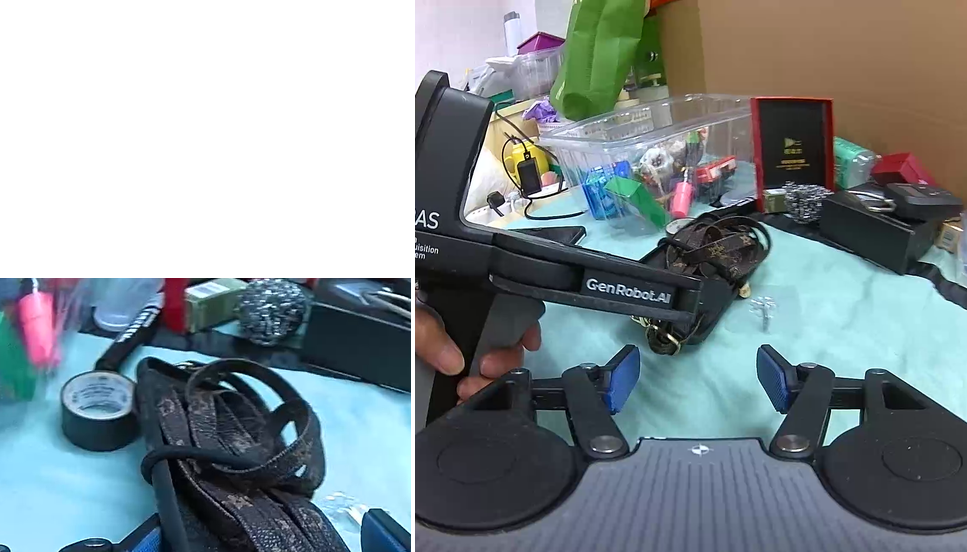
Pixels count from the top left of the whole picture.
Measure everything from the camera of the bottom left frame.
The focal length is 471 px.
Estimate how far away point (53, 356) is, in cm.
23.0
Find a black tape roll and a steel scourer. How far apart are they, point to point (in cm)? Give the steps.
Black tape roll: at (97, 410), depth: about 20.2 cm
Steel scourer: at (275, 311), depth: about 29.2 cm
Gap across the image: about 10.2 cm
Depth gap = 29.2 - 20.2 = 9.0 cm
Total distance = sqrt(gap across the image^2 + depth gap^2) = sqrt(10.2^2 + 9.0^2) = 13.6 cm
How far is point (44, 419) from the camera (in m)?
0.210
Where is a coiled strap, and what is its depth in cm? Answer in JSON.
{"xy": [246, 486], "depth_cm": 14.8}
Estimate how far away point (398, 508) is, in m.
0.220
